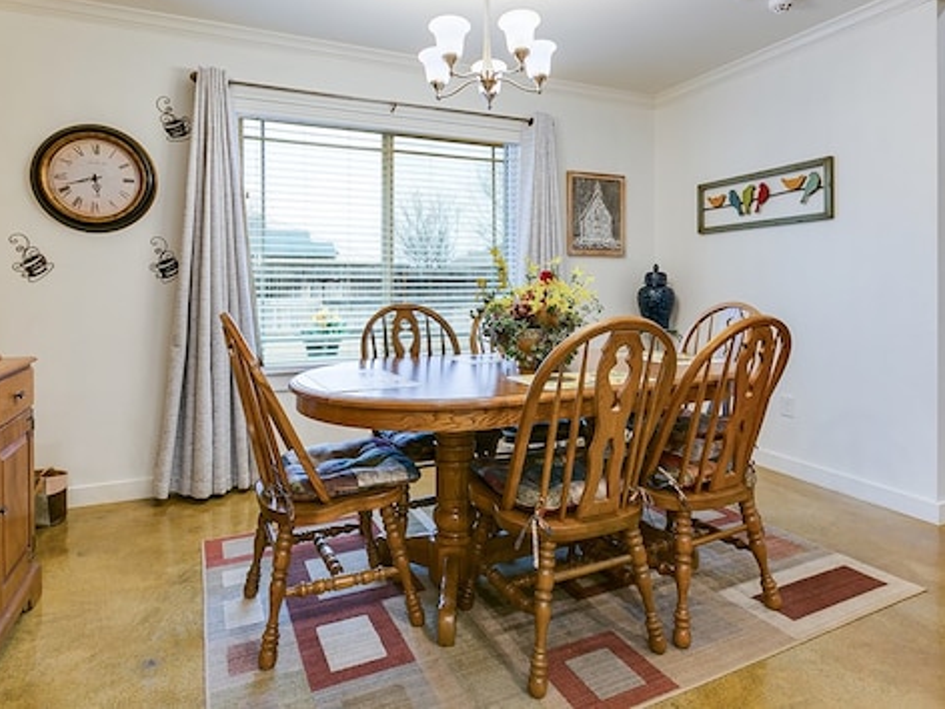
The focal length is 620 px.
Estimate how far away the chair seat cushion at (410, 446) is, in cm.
244.1
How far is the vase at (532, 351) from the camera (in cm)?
231.1
